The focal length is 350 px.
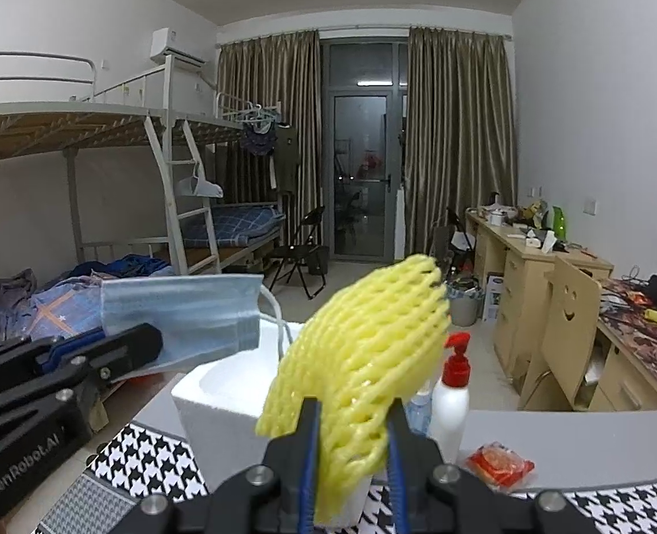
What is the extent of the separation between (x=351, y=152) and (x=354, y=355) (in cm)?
396.5

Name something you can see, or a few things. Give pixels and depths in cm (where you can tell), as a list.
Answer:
- pump bottle (451,396): 30.6 cm
- yellow foam net (367,340)
- red packet (499,466): 33.7 cm

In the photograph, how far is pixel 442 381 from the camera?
0.321 meters

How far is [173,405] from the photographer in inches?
19.95

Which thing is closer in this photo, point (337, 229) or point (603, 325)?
point (603, 325)

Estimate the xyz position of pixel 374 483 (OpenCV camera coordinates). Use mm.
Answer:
(53, 254, 357)

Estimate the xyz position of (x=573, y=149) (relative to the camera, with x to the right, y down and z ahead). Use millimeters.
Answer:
(1692, -911, 1955)

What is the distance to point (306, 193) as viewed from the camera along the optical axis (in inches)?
151.29

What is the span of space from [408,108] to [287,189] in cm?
154.6

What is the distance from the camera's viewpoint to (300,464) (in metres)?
0.080

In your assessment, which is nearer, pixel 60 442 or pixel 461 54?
pixel 60 442

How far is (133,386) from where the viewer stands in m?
1.705

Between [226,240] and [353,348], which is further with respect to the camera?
[226,240]

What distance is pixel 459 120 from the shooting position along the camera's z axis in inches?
130.48

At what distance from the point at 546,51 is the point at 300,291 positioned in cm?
314.8

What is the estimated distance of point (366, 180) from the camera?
3.878 metres

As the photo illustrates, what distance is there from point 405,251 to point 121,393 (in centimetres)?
308.8

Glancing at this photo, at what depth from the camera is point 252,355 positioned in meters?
0.407
